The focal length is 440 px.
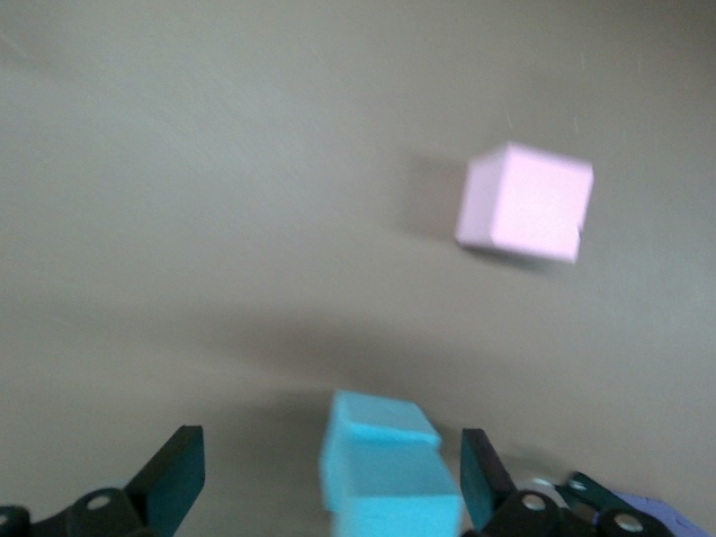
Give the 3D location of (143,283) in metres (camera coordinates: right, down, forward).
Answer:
(-0.151, 0.010, 0.308)

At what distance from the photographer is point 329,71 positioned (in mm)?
312

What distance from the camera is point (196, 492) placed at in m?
0.14

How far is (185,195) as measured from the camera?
1.006ft

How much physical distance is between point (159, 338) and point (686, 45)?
1.526ft

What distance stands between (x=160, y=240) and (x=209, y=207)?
41 millimetres

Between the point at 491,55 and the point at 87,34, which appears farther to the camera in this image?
the point at 491,55

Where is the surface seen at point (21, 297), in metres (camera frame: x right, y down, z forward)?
(-0.231, 0.020, 0.299)

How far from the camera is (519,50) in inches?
12.92

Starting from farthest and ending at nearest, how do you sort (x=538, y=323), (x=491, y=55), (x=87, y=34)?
1. (x=538, y=323)
2. (x=491, y=55)
3. (x=87, y=34)

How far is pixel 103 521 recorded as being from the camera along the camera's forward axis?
9.5cm

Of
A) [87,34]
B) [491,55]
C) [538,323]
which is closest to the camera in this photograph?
[87,34]

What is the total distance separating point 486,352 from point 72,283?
309 mm

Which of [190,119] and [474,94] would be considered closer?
[190,119]

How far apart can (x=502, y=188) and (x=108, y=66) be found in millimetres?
273

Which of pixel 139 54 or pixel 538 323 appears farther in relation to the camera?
pixel 538 323

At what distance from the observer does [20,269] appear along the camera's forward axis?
0.30 metres

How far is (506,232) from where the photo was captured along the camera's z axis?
0.28 meters

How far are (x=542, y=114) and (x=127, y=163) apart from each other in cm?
30.6

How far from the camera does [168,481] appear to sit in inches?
4.79

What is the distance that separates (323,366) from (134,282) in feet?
0.49

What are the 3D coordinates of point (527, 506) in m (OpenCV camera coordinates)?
(0.040, 0.057, 0.102)

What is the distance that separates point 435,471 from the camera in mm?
250
